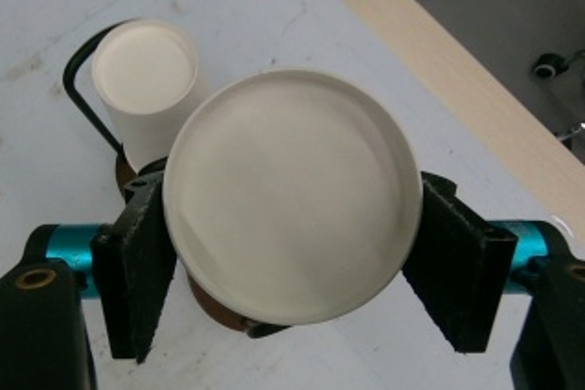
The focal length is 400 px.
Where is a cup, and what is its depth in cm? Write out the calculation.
Location: (149, 85)
Edge pixels: (107, 107), (198, 66)
Apparent size = √((198 − 107)² + (107 − 66)²) = 100 px
Actual size ≈ 4.9 cm
Depth = focal length × actual size / apparent size = 400 × 4.9 / 100 = 19.6 cm
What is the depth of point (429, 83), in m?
0.384
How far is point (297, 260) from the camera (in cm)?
9.5
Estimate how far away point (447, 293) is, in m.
0.088
